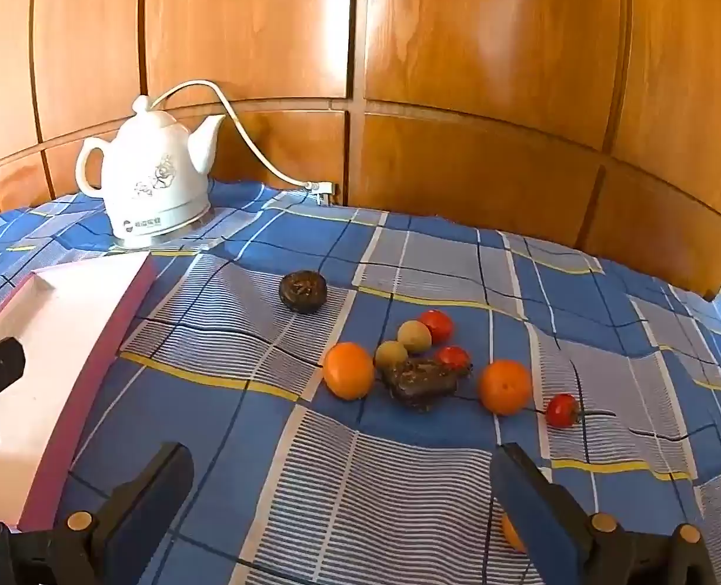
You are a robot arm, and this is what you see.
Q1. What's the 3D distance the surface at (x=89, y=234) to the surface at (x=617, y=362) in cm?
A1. 70.6 cm.

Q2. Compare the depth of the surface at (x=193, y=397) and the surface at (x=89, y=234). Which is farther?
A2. The surface at (x=89, y=234).

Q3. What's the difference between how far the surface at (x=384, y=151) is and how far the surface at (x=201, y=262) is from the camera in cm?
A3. 15.4 cm.

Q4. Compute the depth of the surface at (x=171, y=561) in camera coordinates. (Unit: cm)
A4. 12.6 cm.

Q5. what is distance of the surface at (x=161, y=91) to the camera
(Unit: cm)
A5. 48.9 cm.

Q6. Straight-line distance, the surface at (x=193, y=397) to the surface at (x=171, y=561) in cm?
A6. 11.5 cm.

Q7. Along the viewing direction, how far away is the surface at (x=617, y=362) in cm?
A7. 29.4 cm.

